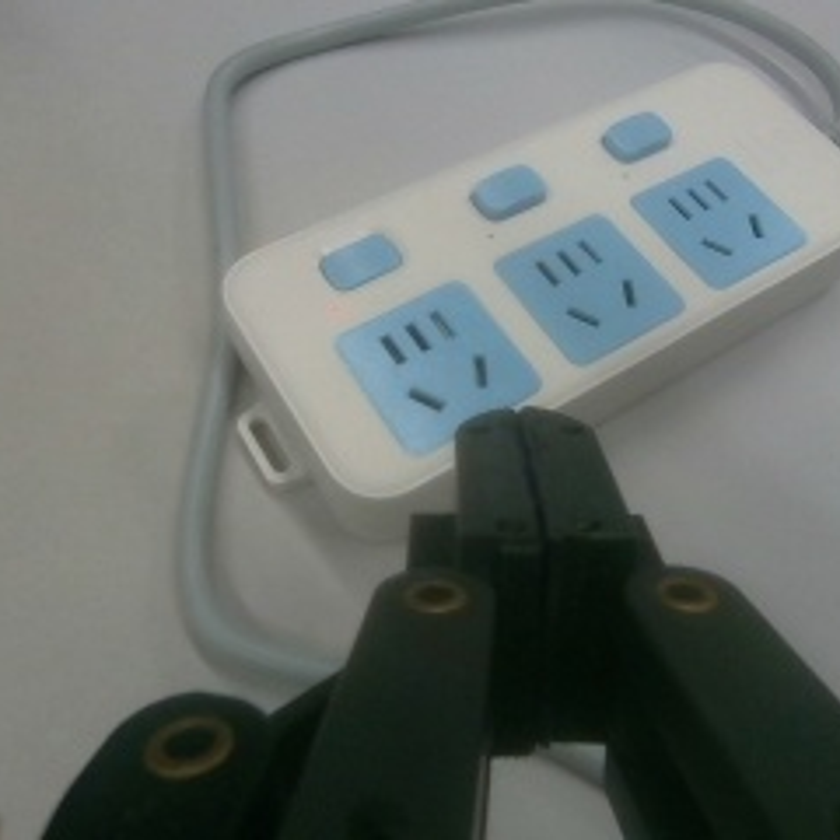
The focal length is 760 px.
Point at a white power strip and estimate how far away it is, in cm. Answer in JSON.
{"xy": [551, 274], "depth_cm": 18.0}
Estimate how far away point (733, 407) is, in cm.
20.1
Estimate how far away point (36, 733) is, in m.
0.152
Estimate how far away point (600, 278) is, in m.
0.180
